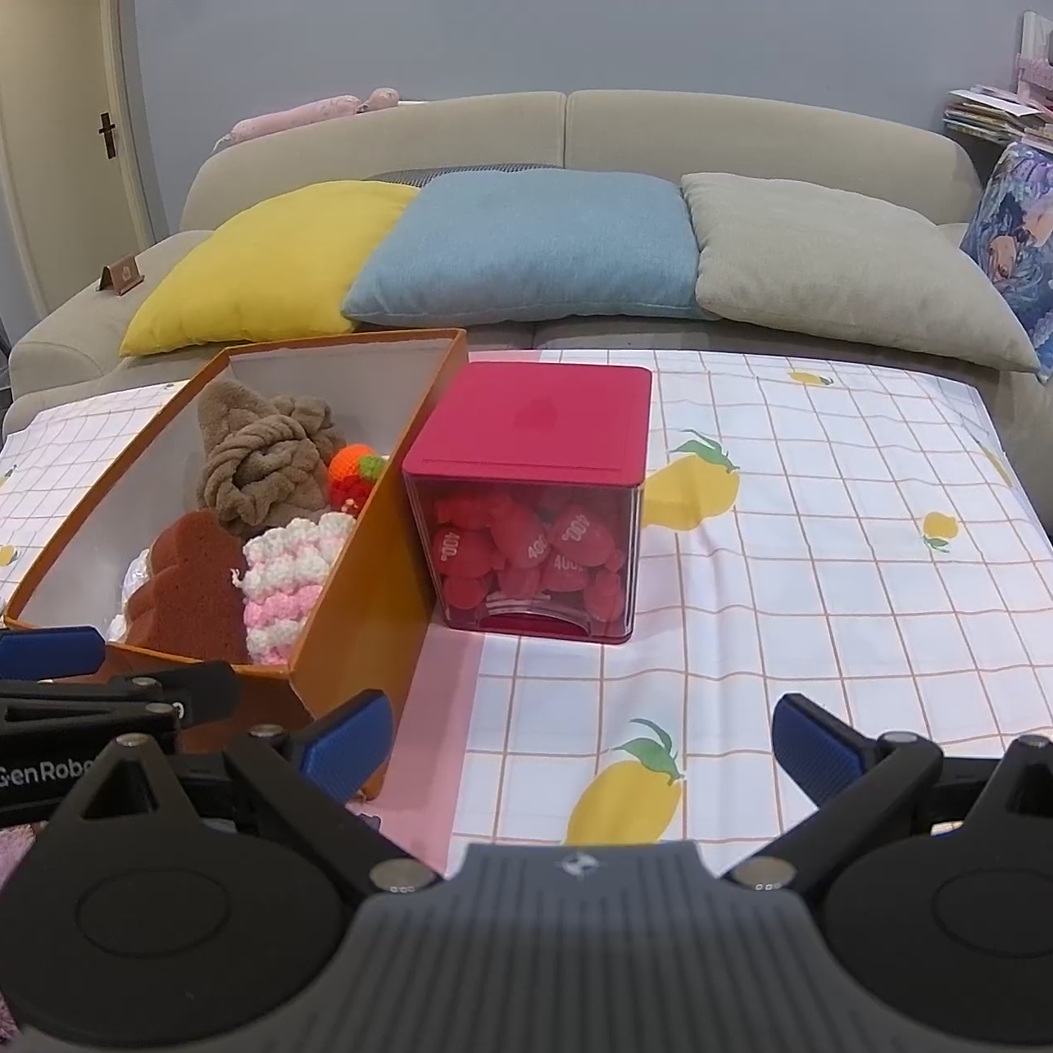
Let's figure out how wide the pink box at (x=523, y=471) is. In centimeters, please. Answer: 11.6 cm
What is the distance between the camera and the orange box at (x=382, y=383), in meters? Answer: 0.440 m
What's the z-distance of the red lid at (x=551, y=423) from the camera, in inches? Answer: 12.3 in
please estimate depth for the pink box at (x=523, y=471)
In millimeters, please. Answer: 286 mm
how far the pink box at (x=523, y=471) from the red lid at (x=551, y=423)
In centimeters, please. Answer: 4.1 cm
